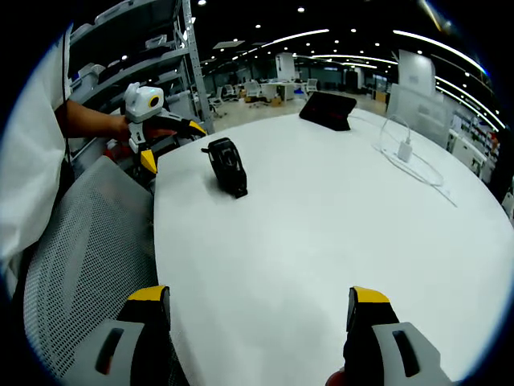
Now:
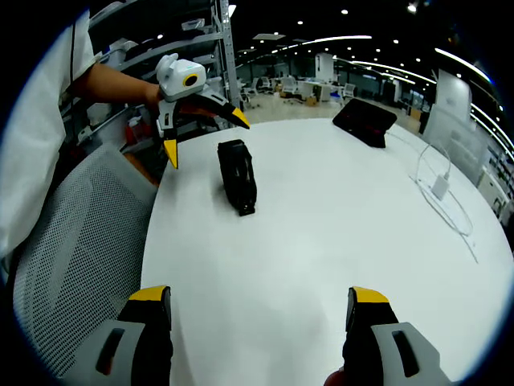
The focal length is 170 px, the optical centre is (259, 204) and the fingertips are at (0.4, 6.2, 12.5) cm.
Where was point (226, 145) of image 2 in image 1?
[215, 143]
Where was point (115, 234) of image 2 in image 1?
[123, 237]
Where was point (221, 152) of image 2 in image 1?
[211, 149]
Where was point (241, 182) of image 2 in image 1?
[232, 170]
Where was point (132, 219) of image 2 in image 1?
[135, 223]
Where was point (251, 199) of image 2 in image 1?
[243, 183]
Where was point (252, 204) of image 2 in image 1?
[244, 187]
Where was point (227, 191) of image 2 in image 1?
[220, 182]
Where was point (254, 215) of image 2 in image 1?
[247, 196]
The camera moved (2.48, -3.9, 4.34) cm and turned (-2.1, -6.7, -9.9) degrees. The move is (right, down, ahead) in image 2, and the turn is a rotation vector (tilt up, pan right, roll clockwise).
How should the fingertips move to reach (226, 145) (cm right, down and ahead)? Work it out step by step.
Match in image 1: (215, 143)
Lens distortion: small
With the camera's turn undone = (215, 143) rotated by (2.1, 6.7, 9.9) degrees = (247, 132)
Parallax in x = 247 - 226 = 21 px
Pixels from centre = 247 - 259 = -12 px
Depth = (focal length * move right - pixels from centre * move ahead) / parallax = (170 * 2.48 - (-12) * 4.34) / 21 = (421.6 - (-52.08)) / 21 = 473.68 / 21 = 22.6 cm
Right of the camera: about -4.7 cm
Down from the camera: about -8.3 cm
Offset = (right, down, depth) - fingertips = (-4.7, -8.3, 22.6) - (0.4, 6.2, 12.5) = (-5.1, -14.5, 10.1) cm
If I closed now, would that point be between the fingertips? no
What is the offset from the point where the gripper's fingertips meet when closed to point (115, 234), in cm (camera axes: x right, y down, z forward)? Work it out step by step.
Match in image 1: (123, 237)
Lens distortion: too large to triangulate
Depth by eye: about 19.4 cm
Right of the camera: about -22.7 cm
Down from the camera: about 4.7 cm
Offset = (right, down, depth) - fingertips = (-22.7, 4.7, 19.4) - (0.4, 6.2, 12.5) = (-23.1, -1.5, 6.9) cm
If I closed now, would that point be between the fingertips? no
